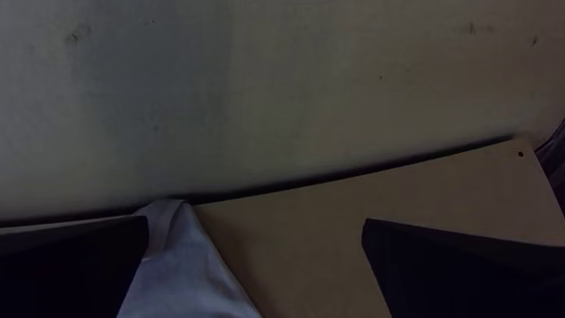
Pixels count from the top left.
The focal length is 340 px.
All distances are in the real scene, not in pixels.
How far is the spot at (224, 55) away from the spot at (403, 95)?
14.1 cm
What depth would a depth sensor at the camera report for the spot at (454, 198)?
28.8 cm
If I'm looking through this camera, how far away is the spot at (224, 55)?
19.5 cm
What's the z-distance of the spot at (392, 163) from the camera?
33.0 cm
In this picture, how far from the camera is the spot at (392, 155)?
32.0 cm
